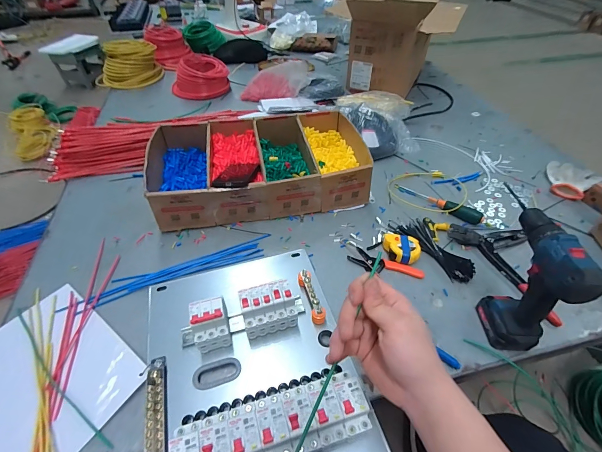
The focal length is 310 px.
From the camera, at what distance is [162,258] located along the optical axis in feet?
2.25

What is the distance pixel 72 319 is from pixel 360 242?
59.8cm

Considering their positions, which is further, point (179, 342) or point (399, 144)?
point (399, 144)

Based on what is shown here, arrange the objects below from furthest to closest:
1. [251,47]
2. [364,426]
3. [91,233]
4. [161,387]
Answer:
[251,47] → [91,233] → [161,387] → [364,426]

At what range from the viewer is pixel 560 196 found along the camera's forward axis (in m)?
0.86

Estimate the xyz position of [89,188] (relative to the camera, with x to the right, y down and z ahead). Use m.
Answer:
(-0.577, -0.101, 0.839)

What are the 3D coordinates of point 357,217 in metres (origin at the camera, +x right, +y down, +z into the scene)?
(0.143, -0.021, 0.776)

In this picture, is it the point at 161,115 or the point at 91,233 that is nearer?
the point at 91,233

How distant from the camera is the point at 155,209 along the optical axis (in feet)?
2.23

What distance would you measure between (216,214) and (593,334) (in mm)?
792

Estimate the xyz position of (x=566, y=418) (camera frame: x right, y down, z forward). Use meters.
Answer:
(0.760, 0.549, 0.881)

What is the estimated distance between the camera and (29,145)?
1.76 meters

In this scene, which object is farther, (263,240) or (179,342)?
(263,240)

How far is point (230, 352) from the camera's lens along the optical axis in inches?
20.80

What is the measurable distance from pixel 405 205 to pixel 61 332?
0.80 metres

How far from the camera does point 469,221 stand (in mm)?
769

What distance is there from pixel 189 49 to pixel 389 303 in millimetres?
1857

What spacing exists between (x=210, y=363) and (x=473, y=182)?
83.6 cm

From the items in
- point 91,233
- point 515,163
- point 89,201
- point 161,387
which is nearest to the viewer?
point 161,387

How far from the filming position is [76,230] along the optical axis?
2.393 feet

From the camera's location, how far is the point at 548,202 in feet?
2.76

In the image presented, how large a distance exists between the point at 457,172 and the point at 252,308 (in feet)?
2.46

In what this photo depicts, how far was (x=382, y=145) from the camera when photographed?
0.97 meters
